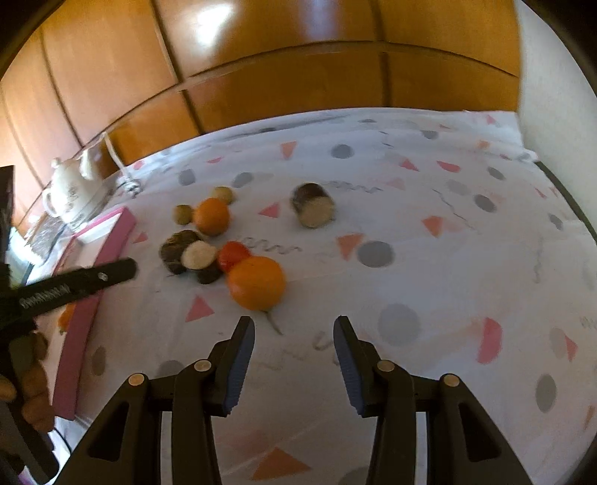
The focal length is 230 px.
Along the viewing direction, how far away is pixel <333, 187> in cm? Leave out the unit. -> 24.3
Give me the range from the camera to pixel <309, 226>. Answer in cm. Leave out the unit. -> 20.6
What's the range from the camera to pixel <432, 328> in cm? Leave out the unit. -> 12.8
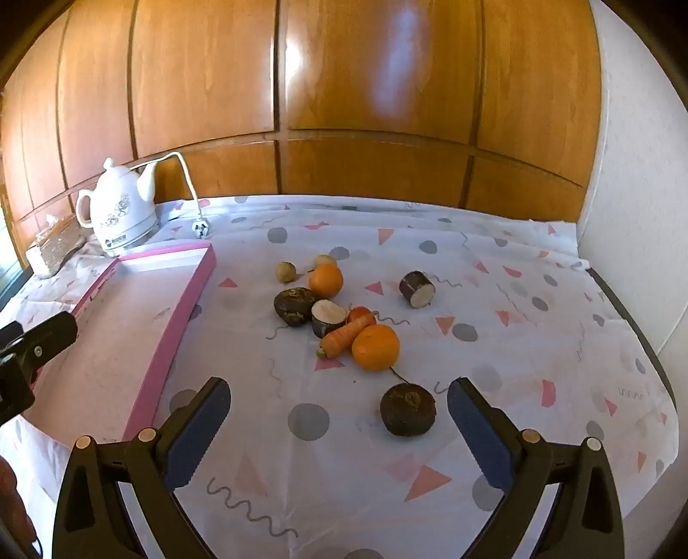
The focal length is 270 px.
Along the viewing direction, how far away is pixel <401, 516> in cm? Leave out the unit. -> 12.3
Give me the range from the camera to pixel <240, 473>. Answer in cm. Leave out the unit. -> 14.2
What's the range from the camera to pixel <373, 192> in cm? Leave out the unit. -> 49.7
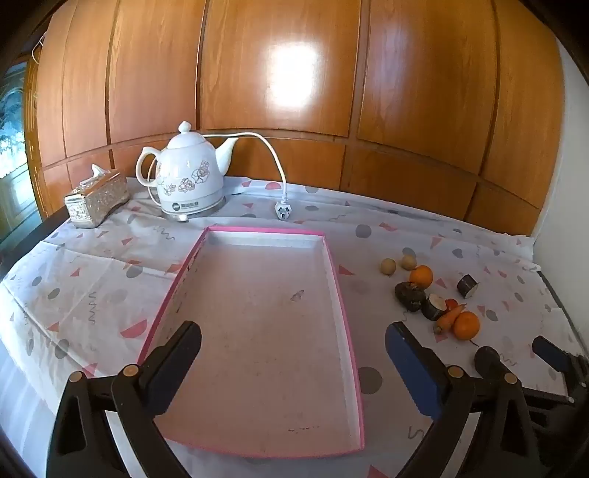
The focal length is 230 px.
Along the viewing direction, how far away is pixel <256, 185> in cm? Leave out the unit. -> 50.6
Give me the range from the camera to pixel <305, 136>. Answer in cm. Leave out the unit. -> 47.3
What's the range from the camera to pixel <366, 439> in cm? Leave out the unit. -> 13.7
